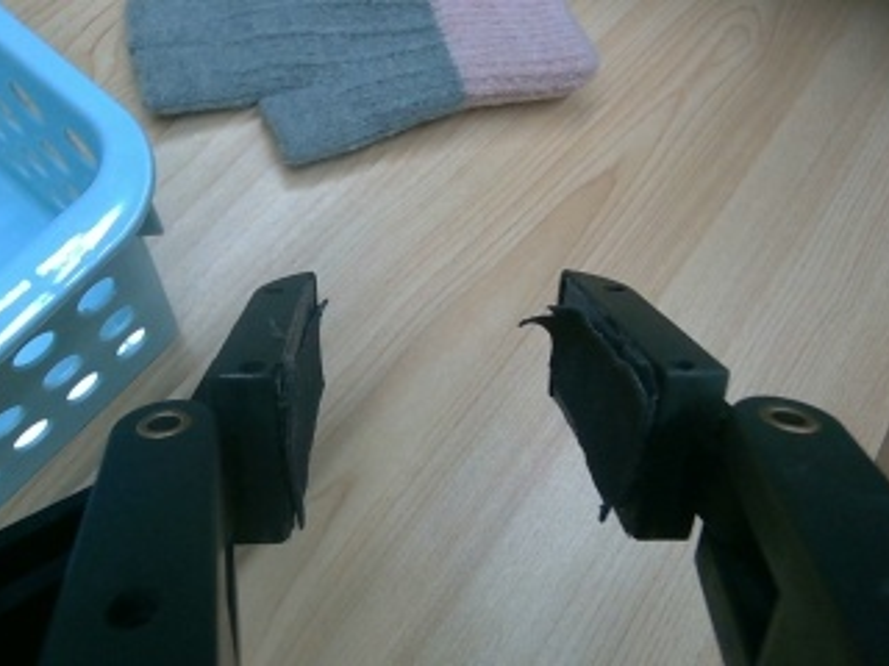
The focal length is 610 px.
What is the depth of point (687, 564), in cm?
17.0
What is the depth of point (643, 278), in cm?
20.3
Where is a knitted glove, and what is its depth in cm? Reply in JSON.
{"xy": [354, 67], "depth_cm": 20.8}
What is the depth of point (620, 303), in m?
0.096
